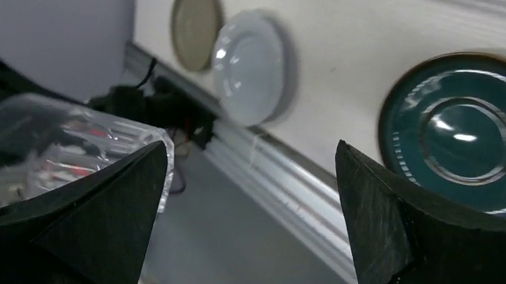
> Give me the side offset to the dark teal plate located at <458, 124>, measured from the fingertips. Use centimetres.
16.2 cm right.
